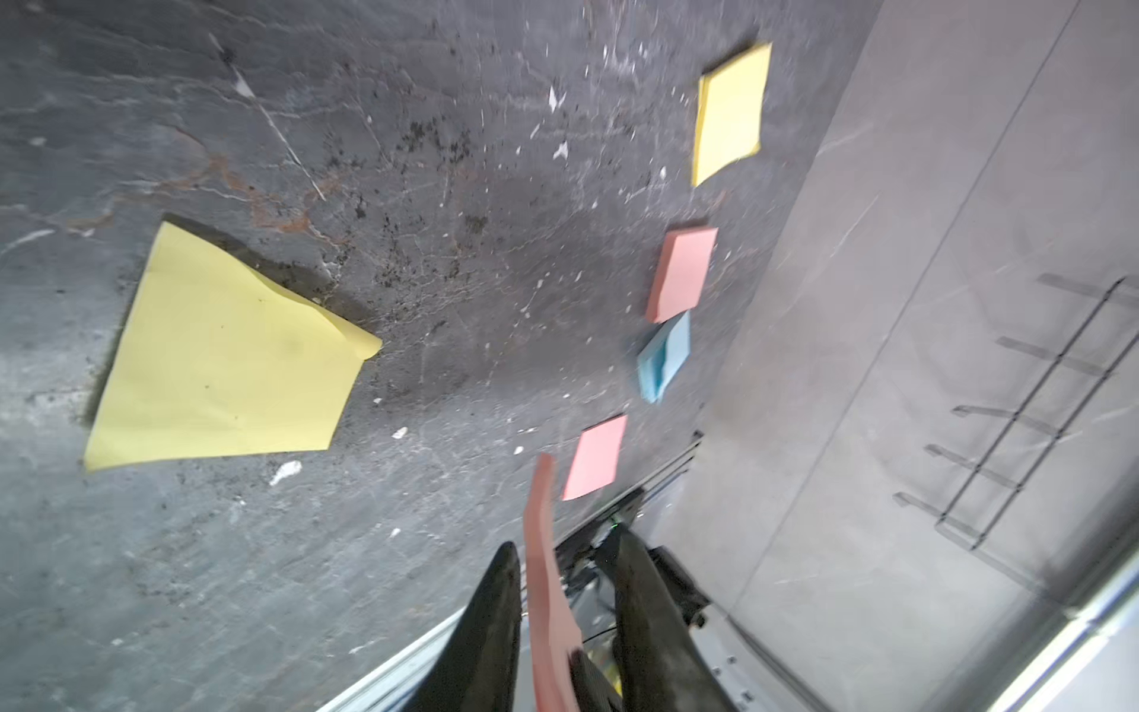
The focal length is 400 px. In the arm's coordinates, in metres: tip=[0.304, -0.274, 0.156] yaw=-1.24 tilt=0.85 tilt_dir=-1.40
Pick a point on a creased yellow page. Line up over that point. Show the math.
Creased yellow page: at (235, 369)
Going straight down, the gripper lands at: (340, 351)
Error right in the image ≈ -0.033 m
Error up in the image ≈ 0.009 m (measured parallel to the ground, though from here the point appears below the landing spot)
Image right, in the arm's axes = (cos(yaw), sin(yaw)) = (cos(-1.24), sin(-1.24)) = (0.325, -0.946)
Image up, in the arm's axes = (-sin(yaw), cos(yaw)) = (0.946, 0.325)
Move = error right · image right + error up · image up = -0.033 · (0.325, -0.946) + 0.009 · (0.946, 0.325) = (-0.002, 0.034) m
New position = tip + move = (0.304, -0.274) + (-0.002, 0.034) = (0.302, -0.240) m
Length of the move = √((-0.002)² + 0.034²) = 0.034 m
Already lined up (within 0.02 m)? 0.034 ≥ 0.02, so no
